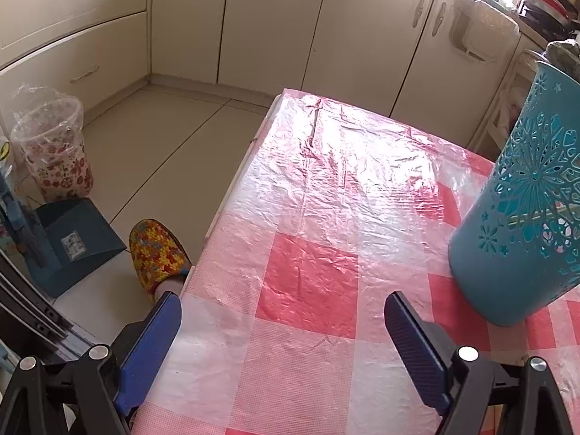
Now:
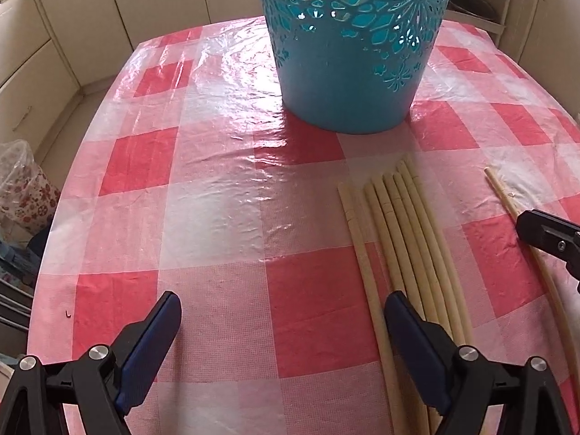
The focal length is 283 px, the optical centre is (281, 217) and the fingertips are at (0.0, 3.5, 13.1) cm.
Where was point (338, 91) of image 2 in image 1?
[517, 299]
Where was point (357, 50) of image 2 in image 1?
[555, 282]
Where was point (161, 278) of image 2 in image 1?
out of view
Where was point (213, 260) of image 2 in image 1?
out of view
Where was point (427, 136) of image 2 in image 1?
[533, 334]
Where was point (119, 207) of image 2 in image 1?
[290, 350]
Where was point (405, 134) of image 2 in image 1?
[522, 330]
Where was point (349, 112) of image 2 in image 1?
[509, 312]
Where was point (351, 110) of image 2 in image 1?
[512, 311]
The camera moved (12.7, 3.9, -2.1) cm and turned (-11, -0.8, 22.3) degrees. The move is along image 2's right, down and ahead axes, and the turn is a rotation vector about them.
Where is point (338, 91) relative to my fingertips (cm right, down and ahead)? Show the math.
Same point in image 1: (517, 299)
Lens distortion: too large to triangulate
Depth ≈ 15.1 cm
Right of the camera ≈ 3.3 cm
Down from the camera ≈ -7.4 cm
From the fingertips = (right, down, depth) − fingertips = (3.3, -7.4, 15.1) − (0.0, 3.5, 13.1) = (3.3, -10.9, 2.0) cm
Between the fingers? no
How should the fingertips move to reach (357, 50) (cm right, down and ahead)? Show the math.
Same point in image 1: (555, 282)
Lens distortion: too large to triangulate
Depth ≈ 12.3 cm
Right of the camera ≈ 4.0 cm
Down from the camera ≈ -8.6 cm
From the fingertips = (right, down, depth) − fingertips = (4.0, -8.6, 12.3) − (0.0, 3.5, 13.1) = (4.0, -12.1, -0.8) cm
Between the fingers? no
